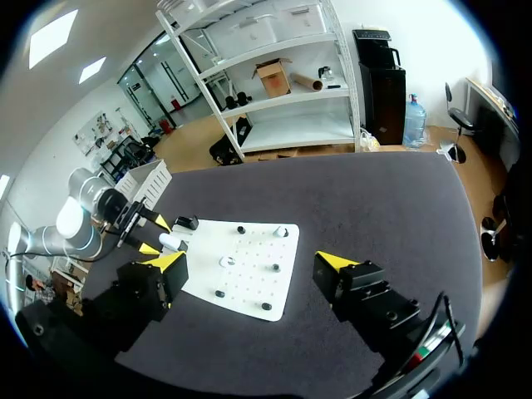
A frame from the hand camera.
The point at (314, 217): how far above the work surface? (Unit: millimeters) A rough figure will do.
0 mm
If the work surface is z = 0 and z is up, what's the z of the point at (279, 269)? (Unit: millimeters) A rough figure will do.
15 mm
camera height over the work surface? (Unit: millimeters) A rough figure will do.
261 mm
